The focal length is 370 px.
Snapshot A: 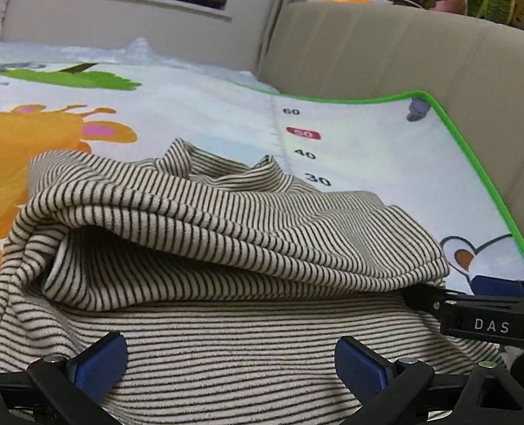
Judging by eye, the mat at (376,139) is 57.0 cm from the camera.
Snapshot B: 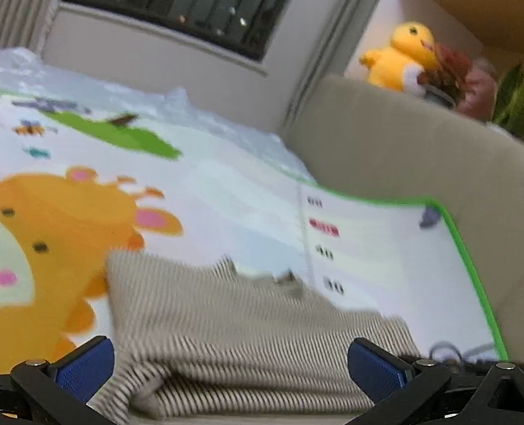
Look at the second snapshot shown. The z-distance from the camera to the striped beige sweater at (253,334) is 25.3 cm.
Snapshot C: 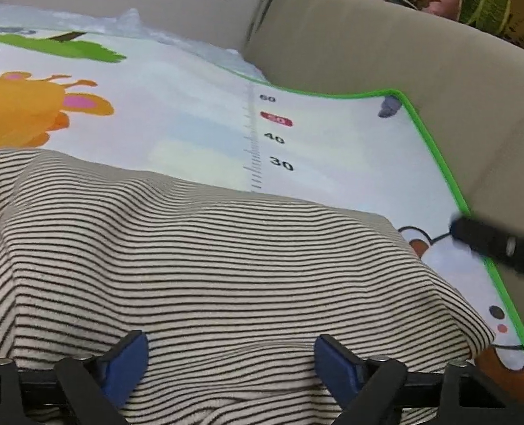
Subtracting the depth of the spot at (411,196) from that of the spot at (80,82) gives -9.3 cm.
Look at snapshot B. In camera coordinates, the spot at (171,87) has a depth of 197.3 cm.
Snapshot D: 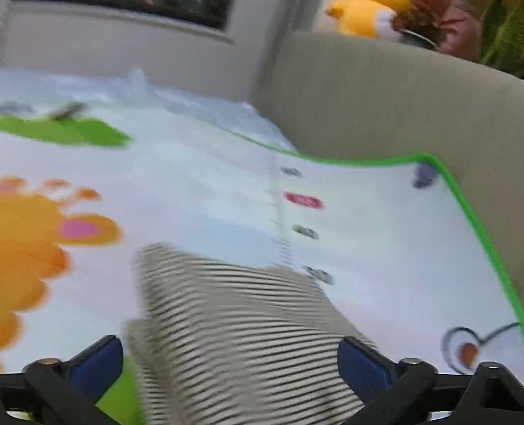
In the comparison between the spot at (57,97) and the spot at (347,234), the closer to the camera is the spot at (347,234).
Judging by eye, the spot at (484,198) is 42.7 cm from the camera.
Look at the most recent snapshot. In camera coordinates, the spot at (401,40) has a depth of 88.1 cm.
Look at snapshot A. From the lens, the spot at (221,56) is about 197.4 cm away.
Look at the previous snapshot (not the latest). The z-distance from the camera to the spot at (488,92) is 42.7 cm.
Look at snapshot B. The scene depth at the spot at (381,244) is 61.5 cm.
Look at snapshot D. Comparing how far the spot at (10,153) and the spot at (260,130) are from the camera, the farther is the spot at (260,130).
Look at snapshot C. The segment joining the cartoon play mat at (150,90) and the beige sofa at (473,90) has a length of 46.0 cm.
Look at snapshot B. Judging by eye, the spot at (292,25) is 193.6 cm from the camera.
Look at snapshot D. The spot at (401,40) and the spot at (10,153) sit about 94.9 cm from each other.
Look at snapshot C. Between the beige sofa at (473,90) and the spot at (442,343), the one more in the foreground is the spot at (442,343).
